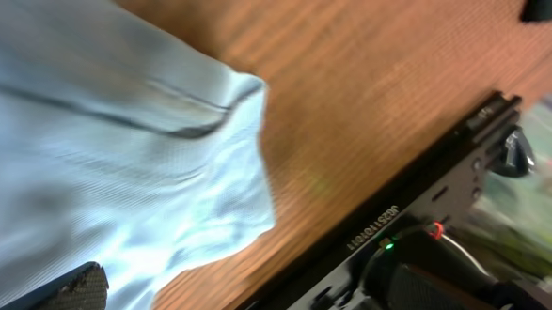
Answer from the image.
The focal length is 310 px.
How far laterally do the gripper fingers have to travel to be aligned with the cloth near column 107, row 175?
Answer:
6.4 cm left
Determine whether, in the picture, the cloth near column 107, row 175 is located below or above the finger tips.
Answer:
above
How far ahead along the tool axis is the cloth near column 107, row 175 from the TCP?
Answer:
5.1 cm
